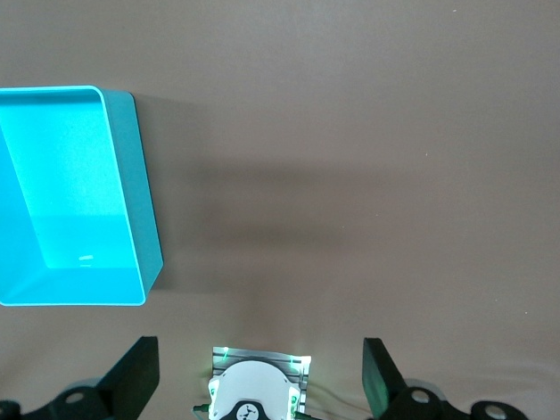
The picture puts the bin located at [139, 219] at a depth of 51.9 centimetres.
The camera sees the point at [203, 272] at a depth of 62.3 centimetres.
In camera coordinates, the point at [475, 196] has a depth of 54.7 centimetres.
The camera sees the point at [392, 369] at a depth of 12.1 centimetres.
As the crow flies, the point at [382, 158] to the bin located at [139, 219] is 38.1 centimetres.
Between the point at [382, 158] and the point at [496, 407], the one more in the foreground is the point at [496, 407].
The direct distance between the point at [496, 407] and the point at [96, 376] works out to 83.0 centimetres.
